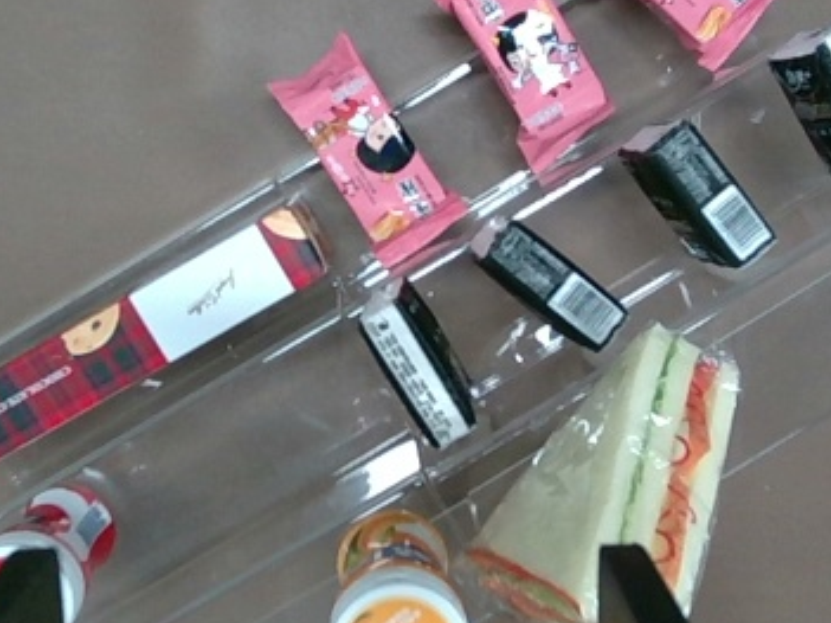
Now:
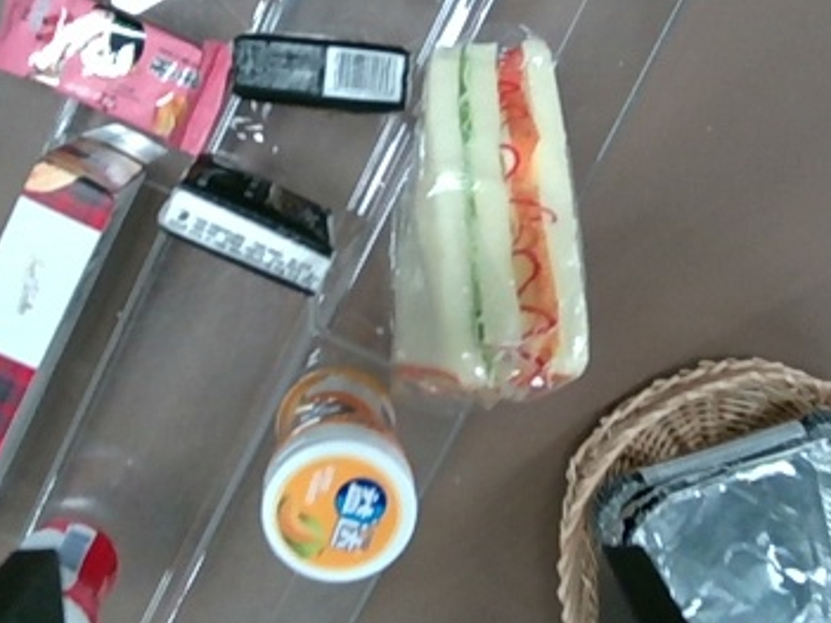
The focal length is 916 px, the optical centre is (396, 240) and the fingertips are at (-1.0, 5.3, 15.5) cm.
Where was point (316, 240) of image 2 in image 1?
[467, 407]
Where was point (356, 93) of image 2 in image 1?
[572, 318]
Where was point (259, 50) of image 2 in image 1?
[523, 242]
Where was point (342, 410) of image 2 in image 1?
[432, 564]
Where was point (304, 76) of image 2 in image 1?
[542, 282]
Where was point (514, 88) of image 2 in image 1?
[700, 394]
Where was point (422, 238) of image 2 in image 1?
[586, 471]
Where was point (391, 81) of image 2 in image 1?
[603, 326]
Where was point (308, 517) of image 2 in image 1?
out of view
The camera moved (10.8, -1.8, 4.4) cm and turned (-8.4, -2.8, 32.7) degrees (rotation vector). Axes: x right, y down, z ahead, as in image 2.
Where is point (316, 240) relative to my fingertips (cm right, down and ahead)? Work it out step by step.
Same point in image 1: (467, 407)
Lens distortion: small
Without the rotation = (467, 407) rotated by (8.4, 2.8, -32.7) degrees = (550, 202)
Parallax in x = 550 - 316 = 234 px
Pixels from centre = 550 - 396 = 154 px
Depth = (focal length · move right - pixels from centre · move ahead) / parallax = (916 · 10.8 - 154 · 4.4) / 234 = (9892.8 - 677.6) / 234 = 9215.2 / 234 = 39.4 cm
Right of the camera = (x - centre x) · depth / focal length = (316 - 396) · 39.4 / 916 = -3.4 cm
Down from the camera = (y - centre y) · depth / focal length = (240 - 240) · 39.4 / 916 = 0.0 cm
From the fingertips = (right, down, depth) - fingertips = (-3.4, 0.0, 39.4) - (-1.0, 5.3, 15.5) = (-2.4, -5.3, 23.9) cm
Between the fingers? no
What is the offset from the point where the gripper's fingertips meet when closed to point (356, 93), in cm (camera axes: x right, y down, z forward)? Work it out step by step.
Same point in image 1: (572, 318)
Lens distortion: small
Without the rotation = (572, 318) rotated by (8.4, 2.8, -32.7) degrees = (595, 69)
Parallax in x = 595 - 356 = 239 px
Pixels from centre = 595 - 396 = 199 px
Depth = (focal length · move right - pixels from centre · move ahead) / parallax = (916 · 10.8 - 199 · 4.4) / 239 = (9892.8 - 875.6) / 239 = 9017.2 / 239 = 37.7 cm
Right of the camera = (x - centre x) · depth / focal length = (356 - 396) · 37.7 / 916 = -1.6 cm
Down from the camera = (y - centre y) · depth / focal length = (93 - 240) · 37.7 / 916 = -6.1 cm
From the fingertips = (right, down, depth) - fingertips = (-1.6, -6.1, 37.7) - (-1.0, 5.3, 15.5) = (-0.6, -11.4, 22.2) cm
Between the fingers? no
